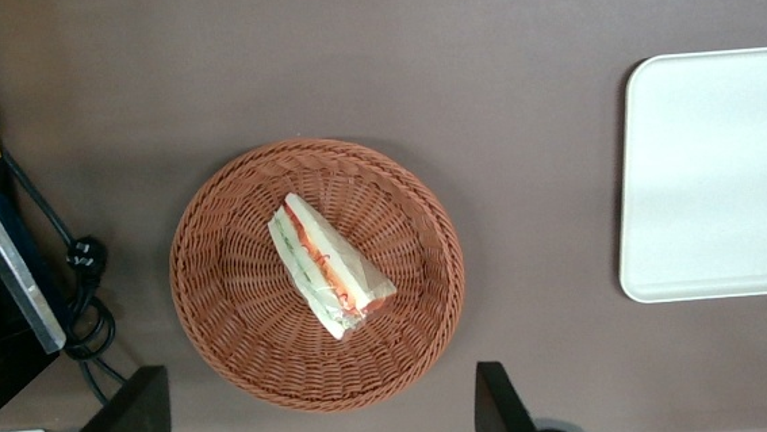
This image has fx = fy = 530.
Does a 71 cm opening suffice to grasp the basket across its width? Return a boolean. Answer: true
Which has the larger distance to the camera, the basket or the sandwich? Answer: Of the basket and the sandwich, the one farther from the camera is the basket.
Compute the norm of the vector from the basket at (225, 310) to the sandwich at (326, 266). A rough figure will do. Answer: The segment joining the basket and the sandwich has a length of 17 cm.
